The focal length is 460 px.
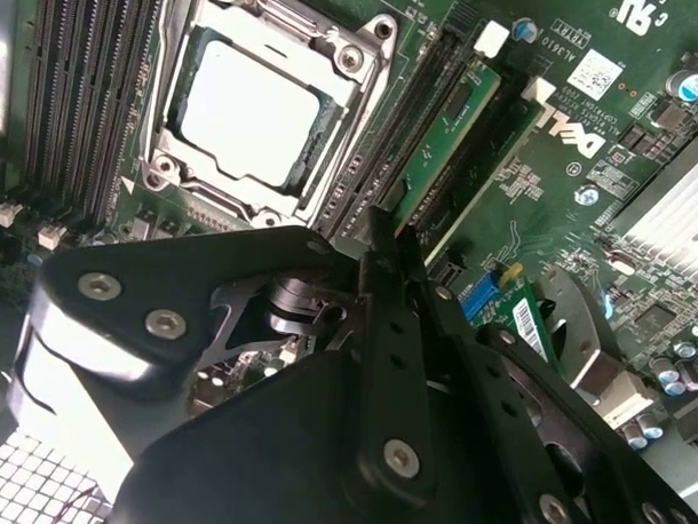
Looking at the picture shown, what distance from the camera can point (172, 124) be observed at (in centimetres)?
17.0

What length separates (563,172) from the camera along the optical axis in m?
0.162

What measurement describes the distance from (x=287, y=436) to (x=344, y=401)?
0.013 m

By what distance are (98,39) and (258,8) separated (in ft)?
0.202

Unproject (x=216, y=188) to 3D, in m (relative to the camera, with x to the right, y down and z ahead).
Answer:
(-0.053, -0.030, 0.182)

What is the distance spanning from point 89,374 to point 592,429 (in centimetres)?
9.8

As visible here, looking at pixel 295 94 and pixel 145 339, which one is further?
pixel 295 94

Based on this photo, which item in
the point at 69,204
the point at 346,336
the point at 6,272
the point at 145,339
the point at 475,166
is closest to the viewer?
the point at 145,339

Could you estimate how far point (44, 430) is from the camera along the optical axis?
0.082m

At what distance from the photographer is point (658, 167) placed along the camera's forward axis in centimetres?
15.7

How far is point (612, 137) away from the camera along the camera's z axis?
0.505ft

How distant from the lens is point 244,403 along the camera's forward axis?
71 millimetres

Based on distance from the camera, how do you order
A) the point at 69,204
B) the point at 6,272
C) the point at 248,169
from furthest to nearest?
the point at 6,272 → the point at 69,204 → the point at 248,169

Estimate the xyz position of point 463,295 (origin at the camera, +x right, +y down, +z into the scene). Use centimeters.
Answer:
(5.0, 1.5, 19.6)

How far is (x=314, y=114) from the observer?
0.519ft

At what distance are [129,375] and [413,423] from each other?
0.045 m

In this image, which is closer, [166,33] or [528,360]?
[528,360]

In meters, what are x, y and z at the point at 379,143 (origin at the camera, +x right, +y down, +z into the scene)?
(0.011, -0.043, 0.165)

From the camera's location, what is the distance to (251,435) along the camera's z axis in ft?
0.219

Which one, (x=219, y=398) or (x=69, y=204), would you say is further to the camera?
(x=219, y=398)

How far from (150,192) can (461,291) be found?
0.139 m

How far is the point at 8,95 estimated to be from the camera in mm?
179

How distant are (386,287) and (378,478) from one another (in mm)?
63
